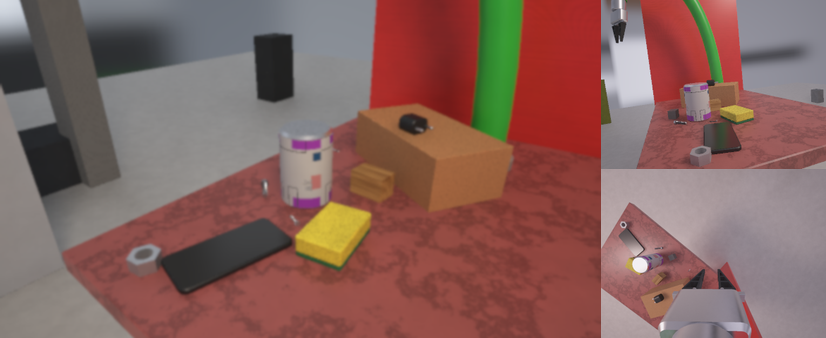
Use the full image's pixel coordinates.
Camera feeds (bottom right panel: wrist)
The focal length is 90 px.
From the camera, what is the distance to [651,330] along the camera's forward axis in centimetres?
136.5

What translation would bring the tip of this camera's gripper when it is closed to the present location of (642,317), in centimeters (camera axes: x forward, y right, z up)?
(36.1, -43.0, -35.4)

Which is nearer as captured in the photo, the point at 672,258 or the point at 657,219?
the point at 672,258

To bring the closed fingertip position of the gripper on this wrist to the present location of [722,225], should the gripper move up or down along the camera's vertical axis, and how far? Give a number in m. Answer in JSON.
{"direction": "up", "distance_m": 0.380}

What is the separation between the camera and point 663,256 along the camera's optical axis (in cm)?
48.1

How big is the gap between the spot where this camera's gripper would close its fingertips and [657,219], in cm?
126.2

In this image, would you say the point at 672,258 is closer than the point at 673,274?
Yes

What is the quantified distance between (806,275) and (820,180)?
42.74 inches

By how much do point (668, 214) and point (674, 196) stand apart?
222mm

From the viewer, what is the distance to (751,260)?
3.723 ft

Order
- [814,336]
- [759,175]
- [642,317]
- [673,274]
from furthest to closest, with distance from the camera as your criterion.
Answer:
1. [814,336]
2. [759,175]
3. [642,317]
4. [673,274]

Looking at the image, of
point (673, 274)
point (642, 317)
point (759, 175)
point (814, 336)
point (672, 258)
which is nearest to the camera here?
point (672, 258)

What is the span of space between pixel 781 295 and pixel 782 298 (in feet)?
0.177

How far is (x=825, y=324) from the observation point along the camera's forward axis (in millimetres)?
1206

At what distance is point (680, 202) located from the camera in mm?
1079

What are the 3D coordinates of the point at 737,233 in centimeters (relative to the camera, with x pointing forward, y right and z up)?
(109.7, 29.8, 24.2)

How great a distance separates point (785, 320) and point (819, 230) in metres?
1.250

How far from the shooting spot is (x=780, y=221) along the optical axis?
1.052 m

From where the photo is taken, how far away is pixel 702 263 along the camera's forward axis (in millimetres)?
475

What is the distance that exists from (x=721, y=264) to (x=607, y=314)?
76.03 inches

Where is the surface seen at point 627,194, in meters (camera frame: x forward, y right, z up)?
(1.097, -1.068, 0.729)

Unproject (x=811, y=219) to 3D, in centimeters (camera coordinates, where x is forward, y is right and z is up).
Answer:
(103.1, 114.3, 39.9)

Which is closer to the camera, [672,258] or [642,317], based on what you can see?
[672,258]

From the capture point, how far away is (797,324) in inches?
48.38

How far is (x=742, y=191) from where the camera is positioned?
1.026 metres

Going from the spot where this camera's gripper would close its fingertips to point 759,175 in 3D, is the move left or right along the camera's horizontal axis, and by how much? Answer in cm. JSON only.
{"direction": "right", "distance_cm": 51.6}

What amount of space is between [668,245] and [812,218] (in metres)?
1.536
